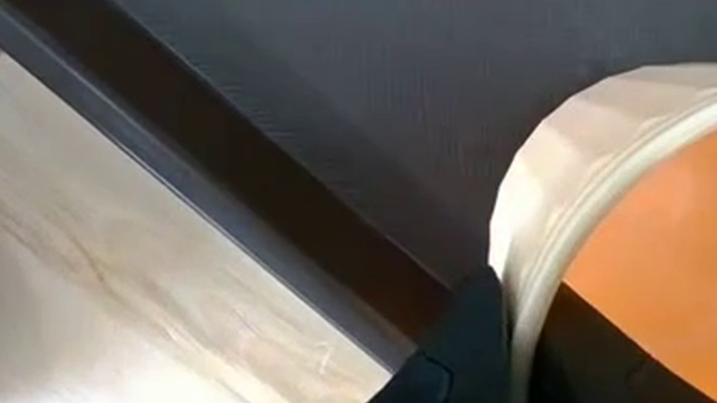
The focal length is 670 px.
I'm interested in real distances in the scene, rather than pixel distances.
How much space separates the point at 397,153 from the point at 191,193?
2.11 inches

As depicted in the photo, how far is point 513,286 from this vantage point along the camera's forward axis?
9.2cm

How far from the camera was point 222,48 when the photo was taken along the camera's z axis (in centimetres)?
18.7

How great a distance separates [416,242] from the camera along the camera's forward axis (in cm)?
18.6

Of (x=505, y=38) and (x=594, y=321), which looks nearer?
(x=594, y=321)

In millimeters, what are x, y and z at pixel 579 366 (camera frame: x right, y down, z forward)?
(24, 18, 70)

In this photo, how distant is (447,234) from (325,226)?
0.109 ft

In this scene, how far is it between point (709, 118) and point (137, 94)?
14.3cm

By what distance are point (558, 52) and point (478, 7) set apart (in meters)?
0.02

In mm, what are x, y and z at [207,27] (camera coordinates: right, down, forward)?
(-40, -47, 187)

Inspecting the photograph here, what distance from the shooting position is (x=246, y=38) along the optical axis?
0.18m

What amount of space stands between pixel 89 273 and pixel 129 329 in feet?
0.07

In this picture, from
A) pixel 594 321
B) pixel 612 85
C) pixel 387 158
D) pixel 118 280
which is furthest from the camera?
pixel 118 280

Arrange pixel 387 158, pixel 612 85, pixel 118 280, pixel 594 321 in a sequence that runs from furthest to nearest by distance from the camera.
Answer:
pixel 118 280, pixel 387 158, pixel 612 85, pixel 594 321

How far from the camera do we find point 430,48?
0.577 feet

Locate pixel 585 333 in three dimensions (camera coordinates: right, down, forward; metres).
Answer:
(0.027, 0.016, 0.078)

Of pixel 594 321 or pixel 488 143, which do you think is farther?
pixel 488 143

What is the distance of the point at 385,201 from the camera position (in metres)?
0.19

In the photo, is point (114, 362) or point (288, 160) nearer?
point (288, 160)

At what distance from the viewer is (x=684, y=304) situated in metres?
0.16

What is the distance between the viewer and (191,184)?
175mm

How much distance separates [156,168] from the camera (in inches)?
6.92
